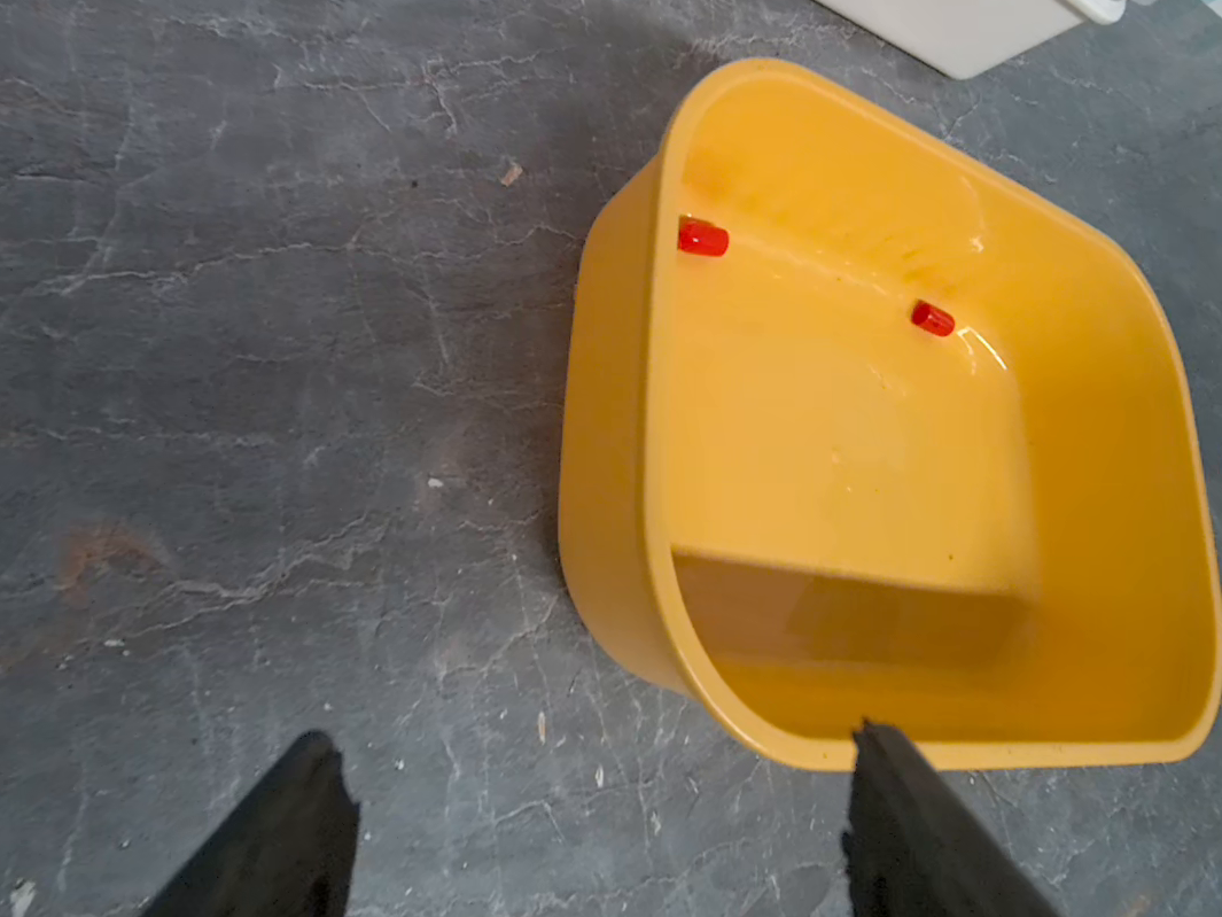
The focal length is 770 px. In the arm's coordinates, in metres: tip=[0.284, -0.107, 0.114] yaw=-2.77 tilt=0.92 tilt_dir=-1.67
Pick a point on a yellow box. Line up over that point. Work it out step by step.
Yellow box: at (885, 519)
Spot straight below the gripper: (357, 700)
Error right in the picture: about 0.185 m
Error up in the picture: about 0.048 m
Picture right, in the arm's axes = (cos(yaw), sin(yaw)) = (cos(-2.77), sin(-2.77)) = (-0.932, -0.363)
Picture up, in the arm's axes = (-sin(yaw), cos(yaw)) = (0.363, -0.932)
Move = error right * picture right + error up * picture up = 0.185 * (-0.932, -0.363) + 0.048 * (0.363, -0.932) = (-0.155, -0.112) m
Goal = tip + move = (0.284, -0.107) + (-0.155, -0.112) = (0.129, -0.219) m
Length of the move = sqrt((-0.155)^2 + (-0.112)^2) = 0.191 m
Already lined up (within 0.02 m)? 0.191 >= 0.02, so no
